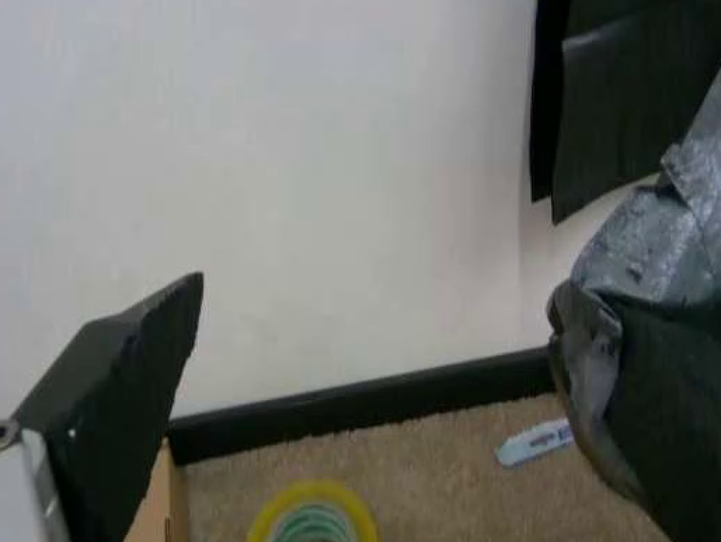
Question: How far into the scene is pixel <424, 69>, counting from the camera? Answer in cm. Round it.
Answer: Close to 38 centimeters.

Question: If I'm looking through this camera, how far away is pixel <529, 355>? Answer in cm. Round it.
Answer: Pixel <529, 355> sits about 53 centimeters away.

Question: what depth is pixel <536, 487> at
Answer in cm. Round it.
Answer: Close to 48 centimeters.

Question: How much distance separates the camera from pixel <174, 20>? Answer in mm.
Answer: 337 millimeters from the camera.

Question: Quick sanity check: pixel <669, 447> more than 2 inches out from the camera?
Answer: Yes.

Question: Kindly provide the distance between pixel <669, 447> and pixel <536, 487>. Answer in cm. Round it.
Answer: Close to 43 centimeters.

